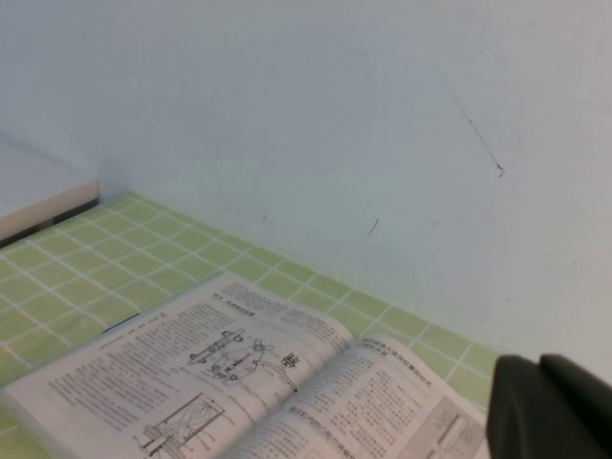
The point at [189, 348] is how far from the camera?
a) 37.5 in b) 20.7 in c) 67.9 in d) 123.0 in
b
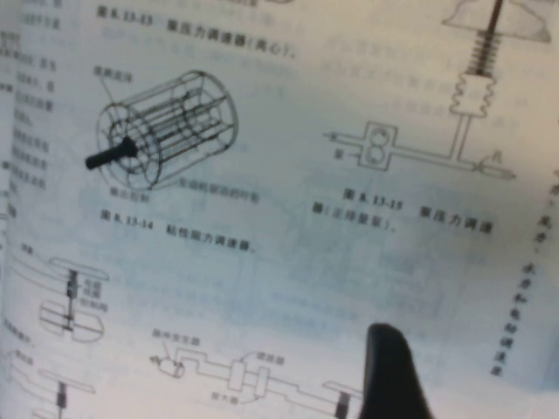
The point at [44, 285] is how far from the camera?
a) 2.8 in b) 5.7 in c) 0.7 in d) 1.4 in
b
